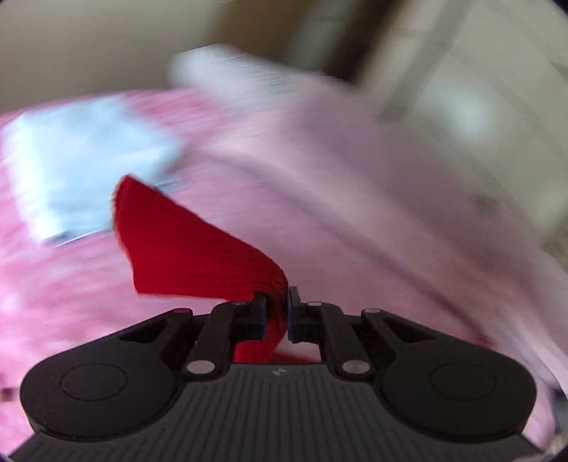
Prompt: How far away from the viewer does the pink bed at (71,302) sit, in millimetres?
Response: 185

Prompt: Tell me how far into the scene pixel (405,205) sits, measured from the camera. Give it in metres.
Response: 0.458

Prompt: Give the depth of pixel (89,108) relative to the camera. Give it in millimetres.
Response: 335

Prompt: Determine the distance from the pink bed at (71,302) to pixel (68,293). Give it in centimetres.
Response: 1.1

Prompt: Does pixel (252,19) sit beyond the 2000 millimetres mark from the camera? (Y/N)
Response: N.

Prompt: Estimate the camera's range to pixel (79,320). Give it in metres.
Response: 0.180

